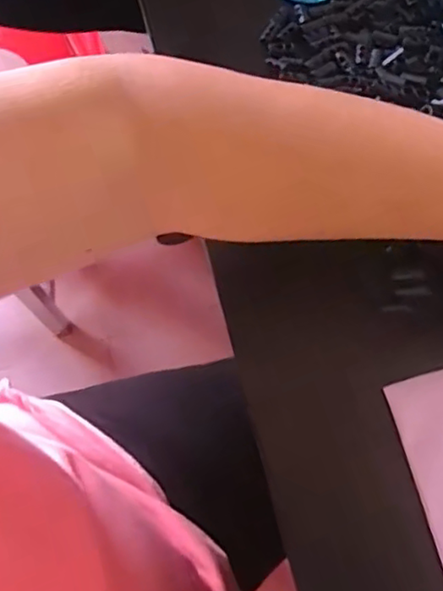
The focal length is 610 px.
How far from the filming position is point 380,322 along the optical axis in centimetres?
36.5

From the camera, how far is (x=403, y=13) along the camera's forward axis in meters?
0.400

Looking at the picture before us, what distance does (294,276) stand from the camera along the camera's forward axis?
1.184ft

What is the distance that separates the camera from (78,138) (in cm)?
24.9

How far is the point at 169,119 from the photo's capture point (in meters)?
0.261

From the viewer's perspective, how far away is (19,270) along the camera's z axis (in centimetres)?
25.9

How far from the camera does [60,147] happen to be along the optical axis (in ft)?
0.807

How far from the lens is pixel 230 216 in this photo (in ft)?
0.907
